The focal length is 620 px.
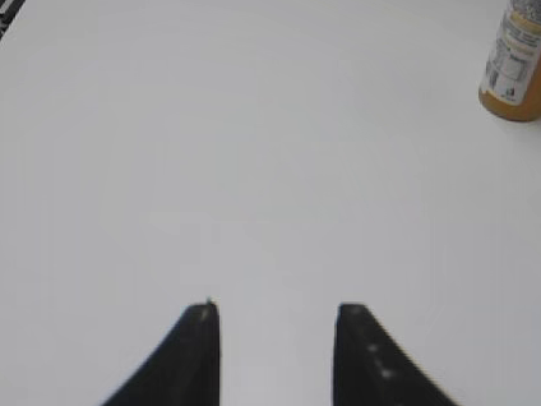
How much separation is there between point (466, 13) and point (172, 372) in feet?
1.773

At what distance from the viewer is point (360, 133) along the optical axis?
18.62 inches

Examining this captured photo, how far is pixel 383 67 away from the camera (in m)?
0.520

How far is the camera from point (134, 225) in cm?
42.8

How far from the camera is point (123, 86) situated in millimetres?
518

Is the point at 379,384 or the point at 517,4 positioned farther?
the point at 517,4

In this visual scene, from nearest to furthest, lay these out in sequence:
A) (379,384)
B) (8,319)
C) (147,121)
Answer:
1. (379,384)
2. (8,319)
3. (147,121)

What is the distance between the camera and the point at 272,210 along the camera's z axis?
17.00 inches

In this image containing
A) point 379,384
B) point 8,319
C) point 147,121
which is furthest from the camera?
point 147,121

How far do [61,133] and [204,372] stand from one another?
42.3 centimetres

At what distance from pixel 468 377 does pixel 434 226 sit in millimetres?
103

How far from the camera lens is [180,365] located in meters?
0.093

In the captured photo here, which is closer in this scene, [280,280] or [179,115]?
[280,280]

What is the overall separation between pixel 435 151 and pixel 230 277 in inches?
7.08

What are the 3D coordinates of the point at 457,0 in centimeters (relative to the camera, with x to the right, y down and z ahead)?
(17.1, -18.5, 57.2)

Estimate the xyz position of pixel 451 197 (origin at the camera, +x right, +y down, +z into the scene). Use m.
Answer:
(0.124, -0.004, 0.432)

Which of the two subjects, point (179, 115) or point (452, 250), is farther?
point (179, 115)

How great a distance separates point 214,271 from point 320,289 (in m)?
0.069

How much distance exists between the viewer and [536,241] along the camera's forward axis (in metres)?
0.407

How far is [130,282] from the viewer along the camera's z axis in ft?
1.312

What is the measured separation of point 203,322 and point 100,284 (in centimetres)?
30.9

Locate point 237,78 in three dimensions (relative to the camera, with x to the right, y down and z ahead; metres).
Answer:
(-0.027, -0.104, 0.518)

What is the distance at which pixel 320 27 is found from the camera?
556 mm
